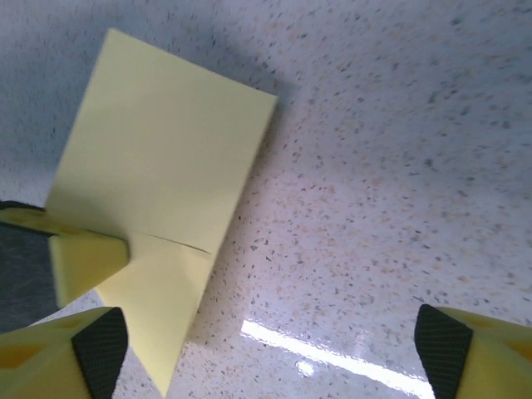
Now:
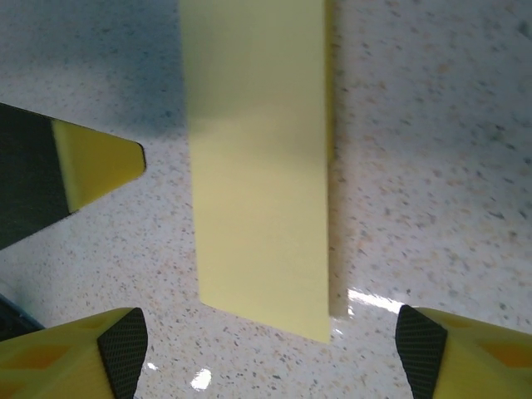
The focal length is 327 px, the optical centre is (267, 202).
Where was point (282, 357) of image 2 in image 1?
out of view
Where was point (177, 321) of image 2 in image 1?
[142, 385]
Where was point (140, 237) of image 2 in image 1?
hidden
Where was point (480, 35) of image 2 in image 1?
[402, 162]
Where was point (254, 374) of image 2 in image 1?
out of view
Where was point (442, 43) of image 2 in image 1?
[376, 164]
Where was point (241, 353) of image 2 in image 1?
out of view
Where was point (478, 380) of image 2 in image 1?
on the gripper
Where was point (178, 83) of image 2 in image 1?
hidden
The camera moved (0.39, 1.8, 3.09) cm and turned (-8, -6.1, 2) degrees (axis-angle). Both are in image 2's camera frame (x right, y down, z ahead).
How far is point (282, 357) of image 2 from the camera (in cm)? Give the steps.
In image 1: out of view, so can't triangulate
Depth by eye ≈ 19.8 cm
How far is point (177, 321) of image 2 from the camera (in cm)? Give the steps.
In image 1: (142, 385)
Lens distortion: small
Without the rotation = (142, 385) rotated by (8, 6.1, -2) degrees = (192, 328)
Shift in x = 192 − 177 = 15 px
Pixels from centre = 192 − 267 = -75 px
Depth = (focal length × move right − pixels from centre × move ahead) ÷ shift = (327 × 0.39 − (-75) × 3.09) ÷ 15 = (127.53 − (-231.75)) ÷ 15 = 359.28 ÷ 15 = 24.0 cm
